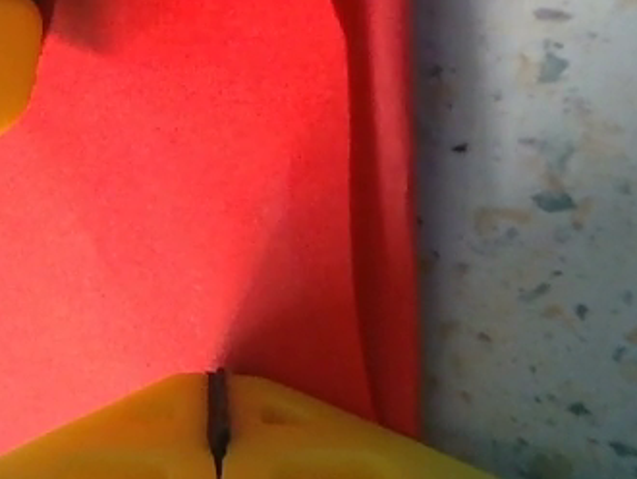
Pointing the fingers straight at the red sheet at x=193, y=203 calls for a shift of four millimetres to the left and twenty-five millimetres up.
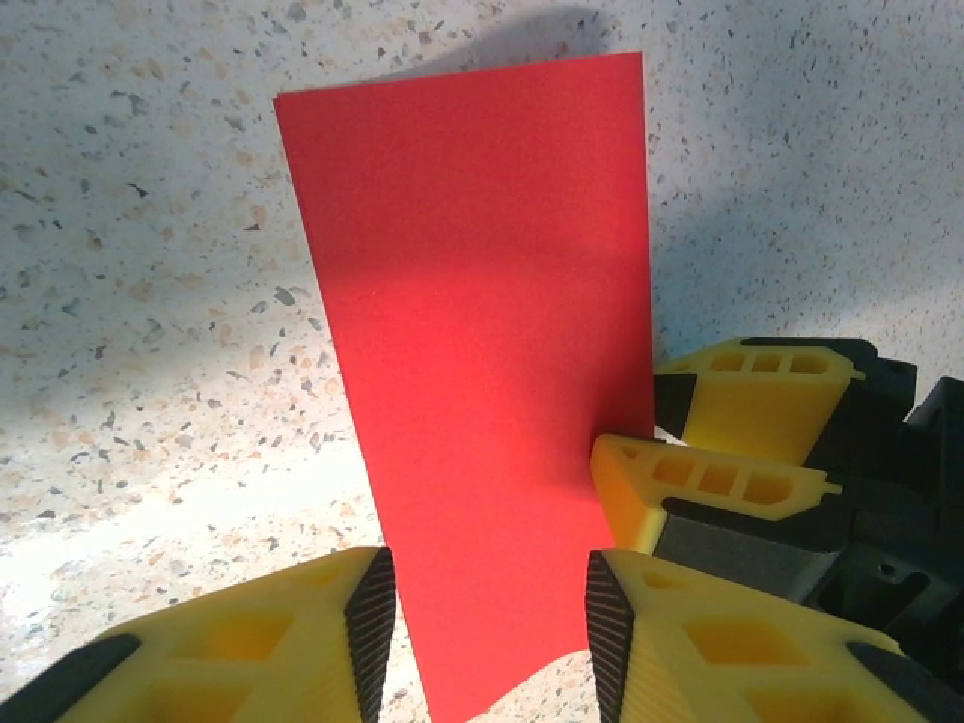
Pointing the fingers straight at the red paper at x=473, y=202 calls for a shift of five millimetres to the left and forty-one millimetres up.
